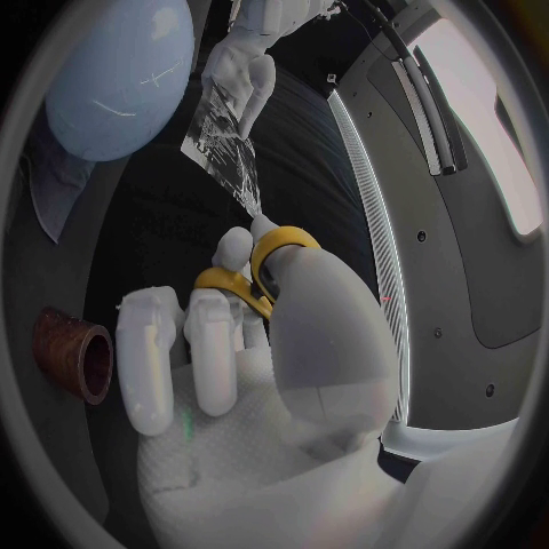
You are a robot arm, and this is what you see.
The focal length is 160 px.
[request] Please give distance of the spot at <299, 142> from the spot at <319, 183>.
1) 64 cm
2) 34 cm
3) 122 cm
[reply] 2
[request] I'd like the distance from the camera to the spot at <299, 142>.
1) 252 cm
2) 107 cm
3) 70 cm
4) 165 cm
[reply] 2
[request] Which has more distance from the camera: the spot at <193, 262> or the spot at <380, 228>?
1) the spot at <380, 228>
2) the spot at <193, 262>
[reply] 1
